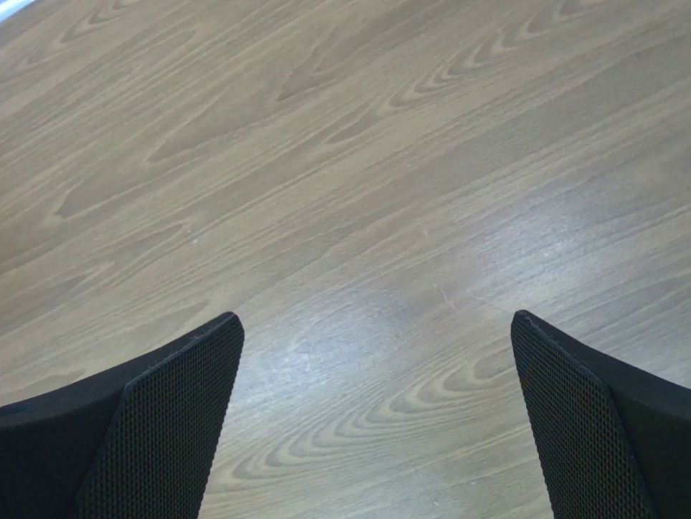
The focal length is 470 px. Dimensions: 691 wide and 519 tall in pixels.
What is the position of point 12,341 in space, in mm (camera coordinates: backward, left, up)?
(-464, 307, -76)

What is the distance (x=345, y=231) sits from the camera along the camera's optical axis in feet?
1.210

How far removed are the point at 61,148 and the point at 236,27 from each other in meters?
0.208

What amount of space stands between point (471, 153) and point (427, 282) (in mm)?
103

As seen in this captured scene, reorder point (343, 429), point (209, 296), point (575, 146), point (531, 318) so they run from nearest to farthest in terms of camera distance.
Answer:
point (531, 318), point (575, 146), point (343, 429), point (209, 296)

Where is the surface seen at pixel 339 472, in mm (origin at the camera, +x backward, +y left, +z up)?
(-343, 4, -156)

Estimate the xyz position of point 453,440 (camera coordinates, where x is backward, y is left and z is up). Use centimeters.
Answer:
(-32.0, -7.5, -12.6)

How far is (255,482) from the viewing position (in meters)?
0.364

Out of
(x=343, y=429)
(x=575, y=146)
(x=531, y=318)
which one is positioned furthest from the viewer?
(x=343, y=429)

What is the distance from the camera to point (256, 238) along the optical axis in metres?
0.394

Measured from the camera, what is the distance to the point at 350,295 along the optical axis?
360 mm

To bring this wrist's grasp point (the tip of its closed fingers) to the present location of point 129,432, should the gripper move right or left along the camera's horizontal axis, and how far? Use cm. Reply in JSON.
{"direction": "left", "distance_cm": 5.0}

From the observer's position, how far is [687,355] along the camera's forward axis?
27.8cm

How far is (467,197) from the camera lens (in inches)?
13.40

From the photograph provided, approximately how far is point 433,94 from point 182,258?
249 mm

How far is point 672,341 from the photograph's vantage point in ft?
0.925

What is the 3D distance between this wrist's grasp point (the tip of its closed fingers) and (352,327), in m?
0.209

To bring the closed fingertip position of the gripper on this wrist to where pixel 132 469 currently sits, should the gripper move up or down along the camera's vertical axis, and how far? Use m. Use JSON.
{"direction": "down", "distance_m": 0.019}

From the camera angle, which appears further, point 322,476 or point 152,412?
point 322,476

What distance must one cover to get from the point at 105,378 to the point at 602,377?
0.098 metres

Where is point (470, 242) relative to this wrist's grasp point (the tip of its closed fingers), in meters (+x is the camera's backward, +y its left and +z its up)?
(-0.186, -0.081, 0.033)

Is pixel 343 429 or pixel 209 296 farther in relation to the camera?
pixel 209 296

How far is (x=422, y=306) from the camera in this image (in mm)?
340

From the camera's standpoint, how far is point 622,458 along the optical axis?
74 millimetres

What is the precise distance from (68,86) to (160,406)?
493 mm

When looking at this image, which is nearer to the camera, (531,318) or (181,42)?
(531,318)

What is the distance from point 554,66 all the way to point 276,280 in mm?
267
